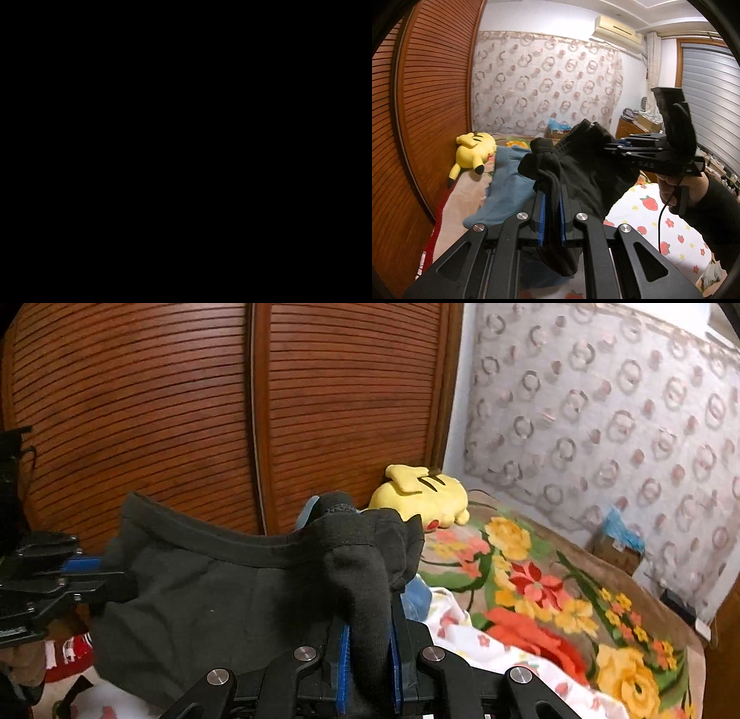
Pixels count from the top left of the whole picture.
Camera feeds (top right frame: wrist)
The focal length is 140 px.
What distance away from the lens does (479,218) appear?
0.170m

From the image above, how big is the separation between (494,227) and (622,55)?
239.1 centimetres

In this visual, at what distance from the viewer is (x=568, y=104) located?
1.849 m

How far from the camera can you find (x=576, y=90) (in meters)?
1.767

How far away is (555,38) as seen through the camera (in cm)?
137.9

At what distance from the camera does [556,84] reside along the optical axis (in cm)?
169.7

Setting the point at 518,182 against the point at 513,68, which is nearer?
the point at 518,182

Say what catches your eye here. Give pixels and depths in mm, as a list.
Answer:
- blue garment [508, 184]: 222 mm

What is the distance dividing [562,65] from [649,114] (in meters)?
1.379

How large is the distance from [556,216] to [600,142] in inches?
5.73

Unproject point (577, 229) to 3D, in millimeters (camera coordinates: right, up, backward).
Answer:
(14, -42, -70)

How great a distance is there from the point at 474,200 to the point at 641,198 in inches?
26.43

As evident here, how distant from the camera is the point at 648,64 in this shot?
1.469 meters

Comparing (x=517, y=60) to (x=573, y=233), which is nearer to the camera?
(x=573, y=233)

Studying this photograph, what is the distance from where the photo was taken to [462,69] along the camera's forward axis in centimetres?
64.7

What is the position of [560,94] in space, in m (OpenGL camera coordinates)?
(0.099, 0.785, -1.774)

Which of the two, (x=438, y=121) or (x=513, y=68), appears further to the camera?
(x=513, y=68)

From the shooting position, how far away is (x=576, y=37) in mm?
1394
